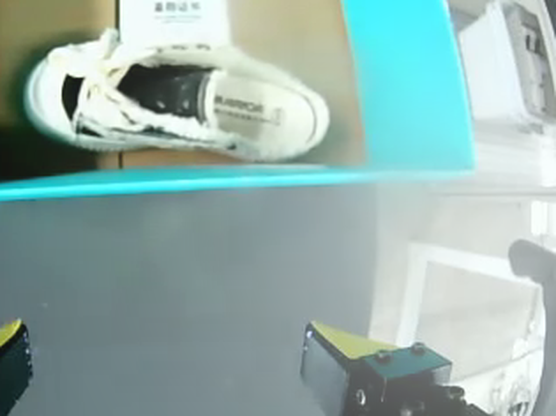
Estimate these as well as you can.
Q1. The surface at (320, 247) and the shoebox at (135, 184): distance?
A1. 9.4 inches

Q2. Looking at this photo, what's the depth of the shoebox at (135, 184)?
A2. 7.0 inches

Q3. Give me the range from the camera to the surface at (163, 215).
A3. 13.1 inches

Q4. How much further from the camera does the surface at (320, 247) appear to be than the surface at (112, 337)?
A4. 2.3 inches

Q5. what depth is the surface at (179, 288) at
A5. 13.4 inches

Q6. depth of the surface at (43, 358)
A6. 11.8 inches

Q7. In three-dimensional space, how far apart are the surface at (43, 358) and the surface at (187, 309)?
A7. 6.4 inches

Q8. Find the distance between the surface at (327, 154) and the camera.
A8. 14.6 inches

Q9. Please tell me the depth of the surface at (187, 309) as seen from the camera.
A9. 13.5 inches

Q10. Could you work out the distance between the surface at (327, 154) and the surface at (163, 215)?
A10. 6.8 inches

